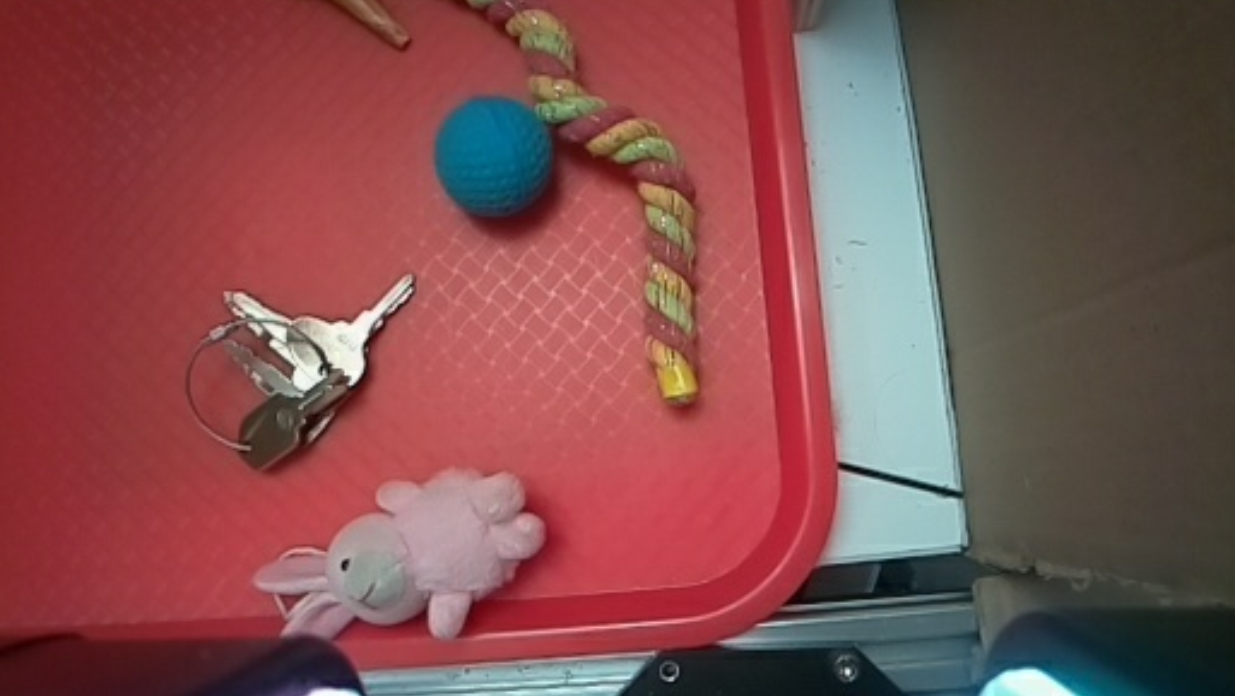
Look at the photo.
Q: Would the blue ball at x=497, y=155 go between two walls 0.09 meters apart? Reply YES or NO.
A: YES
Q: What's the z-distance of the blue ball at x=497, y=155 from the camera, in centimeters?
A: 26.5 centimeters
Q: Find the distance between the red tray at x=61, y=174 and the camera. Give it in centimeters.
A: 30.5 centimeters
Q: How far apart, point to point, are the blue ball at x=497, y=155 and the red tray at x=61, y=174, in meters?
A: 0.191 meters
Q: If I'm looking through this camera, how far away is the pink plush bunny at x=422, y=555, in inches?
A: 10.5 inches
